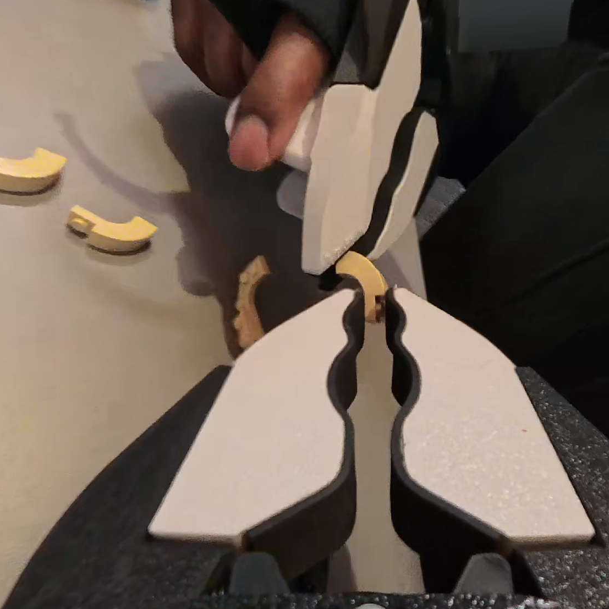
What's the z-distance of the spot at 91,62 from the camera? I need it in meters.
It's about 0.217 m away.
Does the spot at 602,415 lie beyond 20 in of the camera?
No
